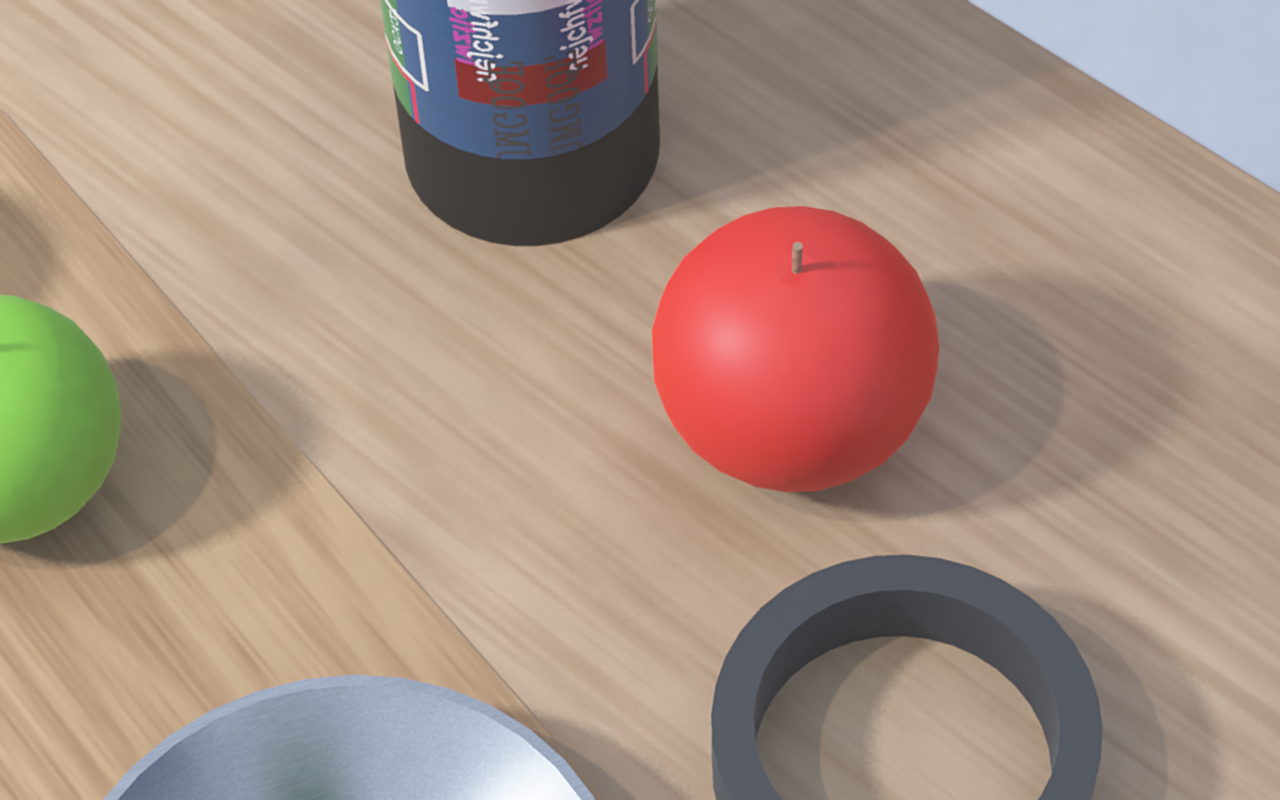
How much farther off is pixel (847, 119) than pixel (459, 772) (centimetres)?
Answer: 13.4 cm
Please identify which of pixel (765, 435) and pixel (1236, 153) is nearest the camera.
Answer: pixel (765, 435)
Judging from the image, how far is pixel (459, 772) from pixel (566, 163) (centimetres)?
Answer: 18.1 cm
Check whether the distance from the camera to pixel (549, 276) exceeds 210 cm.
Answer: no
